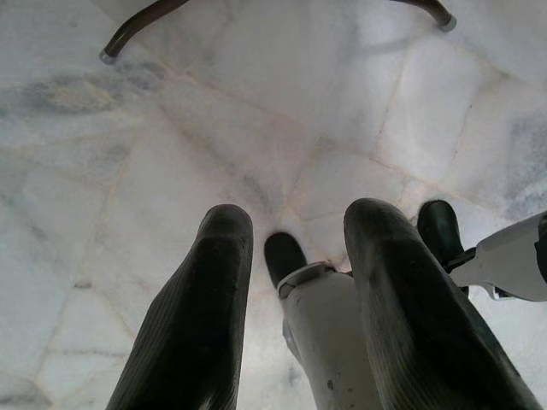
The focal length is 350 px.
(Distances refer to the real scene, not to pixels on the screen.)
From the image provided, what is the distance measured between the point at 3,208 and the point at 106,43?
35.8cm

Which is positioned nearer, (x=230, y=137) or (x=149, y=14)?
(x=149, y=14)

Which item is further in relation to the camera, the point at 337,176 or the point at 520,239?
the point at 337,176

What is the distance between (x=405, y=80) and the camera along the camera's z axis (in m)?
0.648

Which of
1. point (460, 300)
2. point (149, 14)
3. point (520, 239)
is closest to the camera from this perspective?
point (460, 300)

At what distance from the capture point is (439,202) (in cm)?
64.5

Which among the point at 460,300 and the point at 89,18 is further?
the point at 89,18

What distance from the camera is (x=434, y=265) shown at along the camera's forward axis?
7.8 centimetres

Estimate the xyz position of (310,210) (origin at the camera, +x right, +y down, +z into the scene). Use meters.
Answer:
(0.063, 0.012, 0.644)

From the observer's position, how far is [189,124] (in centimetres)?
63.9

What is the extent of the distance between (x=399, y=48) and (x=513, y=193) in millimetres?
349

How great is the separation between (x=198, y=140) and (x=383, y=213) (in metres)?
0.584

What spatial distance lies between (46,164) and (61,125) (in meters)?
0.078

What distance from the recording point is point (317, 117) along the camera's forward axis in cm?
64.4

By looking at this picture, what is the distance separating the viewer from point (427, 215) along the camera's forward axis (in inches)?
25.11

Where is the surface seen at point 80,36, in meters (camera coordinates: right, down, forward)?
(-0.362, -0.310, 0.640)

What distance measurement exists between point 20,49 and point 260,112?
459mm

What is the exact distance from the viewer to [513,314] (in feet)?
2.185

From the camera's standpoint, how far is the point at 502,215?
65.5 cm

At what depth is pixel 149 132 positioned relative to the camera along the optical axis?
63.8cm

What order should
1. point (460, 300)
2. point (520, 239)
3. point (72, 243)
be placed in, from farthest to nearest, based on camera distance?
1. point (72, 243)
2. point (520, 239)
3. point (460, 300)

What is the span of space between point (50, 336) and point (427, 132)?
795 mm

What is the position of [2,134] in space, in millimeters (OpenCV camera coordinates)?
(-504, -128, 638)
